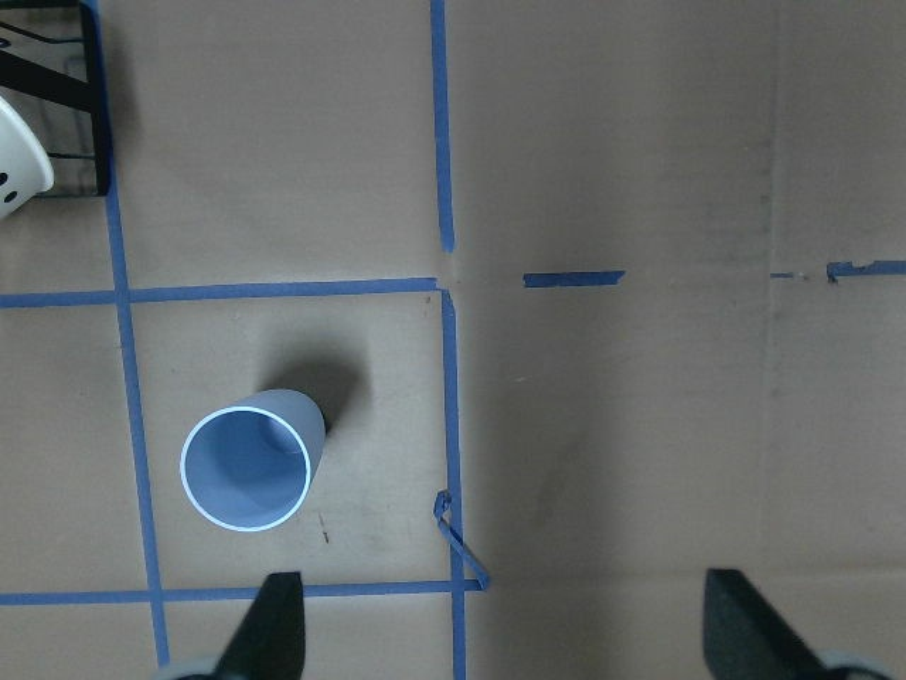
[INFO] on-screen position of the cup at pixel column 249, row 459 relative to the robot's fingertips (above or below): above
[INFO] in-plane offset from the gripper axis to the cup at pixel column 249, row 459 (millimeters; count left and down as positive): 161, 59
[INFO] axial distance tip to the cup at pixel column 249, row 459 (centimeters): 30.4
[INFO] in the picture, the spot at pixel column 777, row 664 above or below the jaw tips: below
